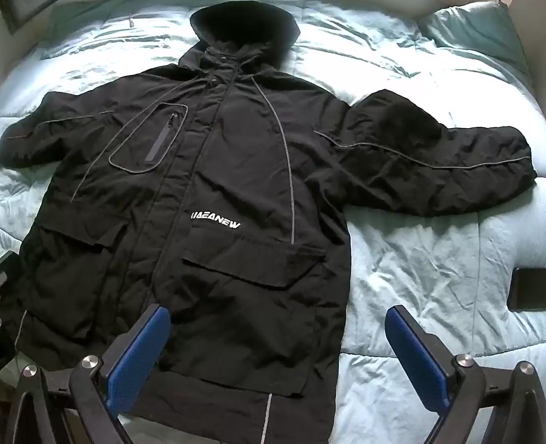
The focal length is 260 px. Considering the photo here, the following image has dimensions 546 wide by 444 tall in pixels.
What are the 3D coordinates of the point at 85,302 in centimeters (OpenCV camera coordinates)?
(-26.1, 10.8, 27.3)

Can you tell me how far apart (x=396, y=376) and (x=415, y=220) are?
0.801 feet

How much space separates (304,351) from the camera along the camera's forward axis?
0.283 meters

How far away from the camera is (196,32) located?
0.484 meters

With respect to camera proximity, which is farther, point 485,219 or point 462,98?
point 462,98

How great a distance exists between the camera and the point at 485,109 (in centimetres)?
38.9

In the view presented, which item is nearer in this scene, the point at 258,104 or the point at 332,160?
the point at 332,160

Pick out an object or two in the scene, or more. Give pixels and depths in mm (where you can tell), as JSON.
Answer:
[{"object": "pillow", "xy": [477, 34]}, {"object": "dark phone-like slab", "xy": [537, 288]}, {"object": "quilt", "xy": [427, 255], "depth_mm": 355}]

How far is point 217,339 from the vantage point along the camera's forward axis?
0.927 ft

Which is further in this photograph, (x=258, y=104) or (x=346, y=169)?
(x=258, y=104)

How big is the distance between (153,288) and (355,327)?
27.0 cm

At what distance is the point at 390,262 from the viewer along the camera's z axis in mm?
355

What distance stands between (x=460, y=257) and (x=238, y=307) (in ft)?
1.179

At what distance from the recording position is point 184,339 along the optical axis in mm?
277

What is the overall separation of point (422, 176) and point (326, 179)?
0.177m

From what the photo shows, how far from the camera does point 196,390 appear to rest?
0.792 feet

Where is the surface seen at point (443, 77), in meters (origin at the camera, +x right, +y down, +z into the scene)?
(0.432, -0.377, 0.474)

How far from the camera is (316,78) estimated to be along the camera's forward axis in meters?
0.508
